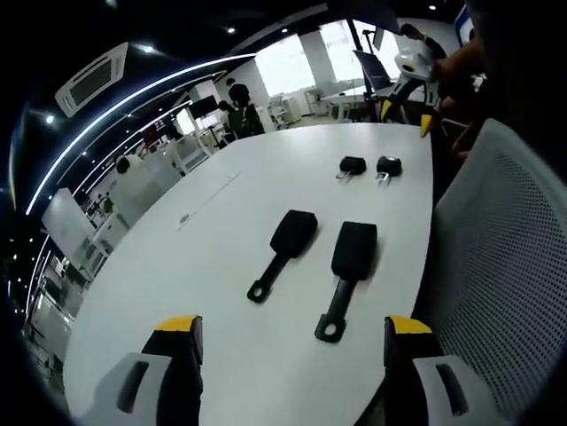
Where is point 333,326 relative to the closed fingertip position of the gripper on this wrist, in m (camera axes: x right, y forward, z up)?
(0.043, 0.073, -0.053)

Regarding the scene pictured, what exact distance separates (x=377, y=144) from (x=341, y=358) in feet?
1.735

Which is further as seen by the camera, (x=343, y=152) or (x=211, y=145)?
(x=211, y=145)

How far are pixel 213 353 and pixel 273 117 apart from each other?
426.6cm

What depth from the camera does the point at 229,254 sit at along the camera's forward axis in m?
0.333

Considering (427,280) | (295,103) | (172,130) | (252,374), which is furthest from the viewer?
(295,103)

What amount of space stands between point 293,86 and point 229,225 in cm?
480.4

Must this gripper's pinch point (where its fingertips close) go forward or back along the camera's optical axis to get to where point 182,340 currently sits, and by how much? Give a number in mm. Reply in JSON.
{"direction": "back", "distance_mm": 46}

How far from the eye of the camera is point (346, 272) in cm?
21.3

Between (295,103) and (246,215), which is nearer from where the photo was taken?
(246,215)

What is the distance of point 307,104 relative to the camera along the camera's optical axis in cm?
382.3

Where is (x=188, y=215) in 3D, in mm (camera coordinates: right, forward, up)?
(-332, 531, 38)

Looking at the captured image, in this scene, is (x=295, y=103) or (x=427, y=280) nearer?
(x=427, y=280)

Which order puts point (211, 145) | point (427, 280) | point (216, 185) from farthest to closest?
point (211, 145) → point (216, 185) → point (427, 280)

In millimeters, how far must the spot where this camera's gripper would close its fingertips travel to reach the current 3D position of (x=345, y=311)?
106

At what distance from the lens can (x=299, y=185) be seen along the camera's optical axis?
16.55 inches

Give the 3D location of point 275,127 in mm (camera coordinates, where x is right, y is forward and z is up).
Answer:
(-356, 3598, 2131)

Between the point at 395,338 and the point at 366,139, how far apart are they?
0.576 m

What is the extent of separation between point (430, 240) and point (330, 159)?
1.116 ft

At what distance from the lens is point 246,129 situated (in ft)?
8.181

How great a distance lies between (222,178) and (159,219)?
12.36 inches

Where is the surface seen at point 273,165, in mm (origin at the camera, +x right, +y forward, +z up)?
(-60, 564, 193)

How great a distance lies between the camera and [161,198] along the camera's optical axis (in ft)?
2.778

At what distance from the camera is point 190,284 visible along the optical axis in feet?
1.011

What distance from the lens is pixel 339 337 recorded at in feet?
0.573

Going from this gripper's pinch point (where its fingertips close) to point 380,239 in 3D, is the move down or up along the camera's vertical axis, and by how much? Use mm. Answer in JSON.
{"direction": "up", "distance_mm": 41}

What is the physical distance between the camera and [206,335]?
224 millimetres
